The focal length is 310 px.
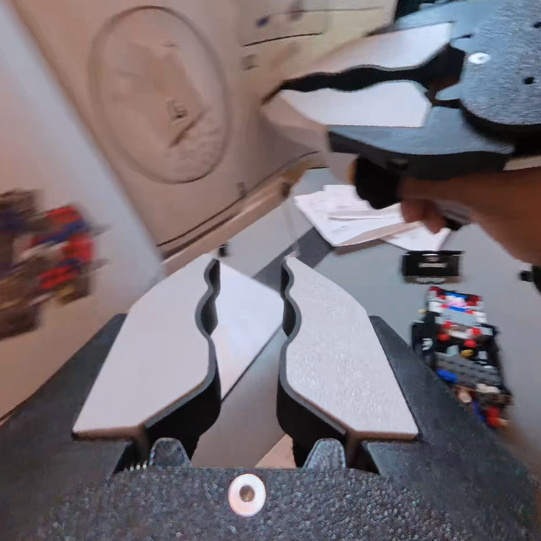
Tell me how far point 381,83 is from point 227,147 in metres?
0.08

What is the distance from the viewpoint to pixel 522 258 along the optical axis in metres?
0.18

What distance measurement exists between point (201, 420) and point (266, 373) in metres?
0.23

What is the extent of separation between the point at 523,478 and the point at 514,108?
265mm

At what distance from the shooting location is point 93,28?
0.12 metres

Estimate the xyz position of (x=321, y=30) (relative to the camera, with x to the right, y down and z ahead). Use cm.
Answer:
(2.9, -13.9, 18.9)

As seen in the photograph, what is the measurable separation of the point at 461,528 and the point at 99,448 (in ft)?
0.21

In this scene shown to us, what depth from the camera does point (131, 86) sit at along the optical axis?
134 mm

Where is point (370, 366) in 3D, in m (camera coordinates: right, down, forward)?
(0.025, 0.024, 0.078)

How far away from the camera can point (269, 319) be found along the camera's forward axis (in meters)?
0.33

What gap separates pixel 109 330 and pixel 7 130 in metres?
0.07

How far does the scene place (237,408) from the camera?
26.6cm

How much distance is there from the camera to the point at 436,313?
1.032 ft

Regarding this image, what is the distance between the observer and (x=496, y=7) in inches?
5.85

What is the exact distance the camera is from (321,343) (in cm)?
8.3

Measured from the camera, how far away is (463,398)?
0.869 ft

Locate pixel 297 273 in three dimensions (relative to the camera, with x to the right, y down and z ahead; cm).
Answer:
(0.9, 0.2, 11.4)

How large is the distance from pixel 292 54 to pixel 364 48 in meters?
0.04
